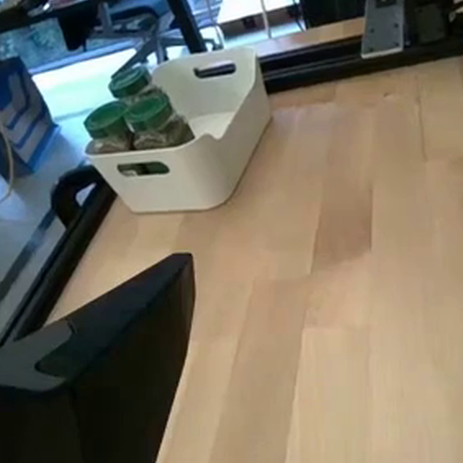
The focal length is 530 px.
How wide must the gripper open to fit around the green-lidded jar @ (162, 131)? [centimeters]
4.6 cm

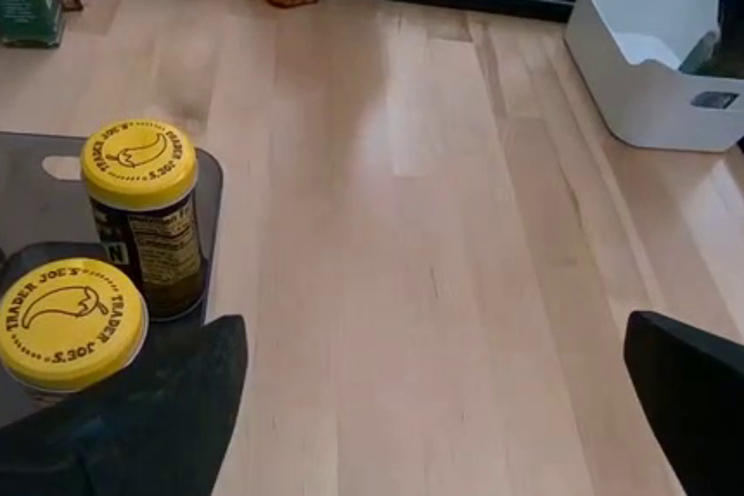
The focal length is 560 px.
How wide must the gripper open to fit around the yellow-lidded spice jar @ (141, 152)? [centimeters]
4.3 cm

